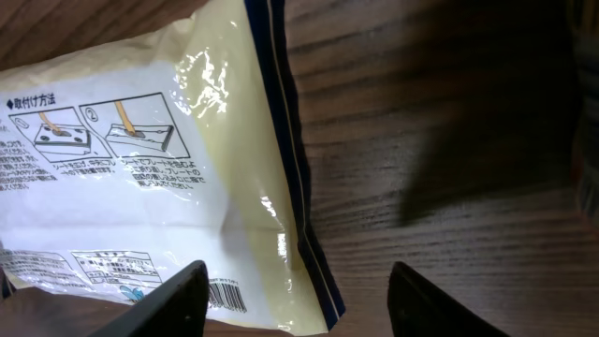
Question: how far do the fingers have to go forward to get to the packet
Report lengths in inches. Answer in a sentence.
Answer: To be level with the packet, the gripper must still advance 0.7 inches.

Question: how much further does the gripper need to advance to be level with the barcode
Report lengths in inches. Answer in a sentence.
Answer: The fingertips would come level with the barcode after a forward move of 0.6 inches.

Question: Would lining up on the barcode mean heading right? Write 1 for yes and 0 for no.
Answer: 0

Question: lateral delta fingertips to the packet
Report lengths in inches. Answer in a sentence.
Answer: The lateral move that lines the hand up with the packet is 1.8 inches left.

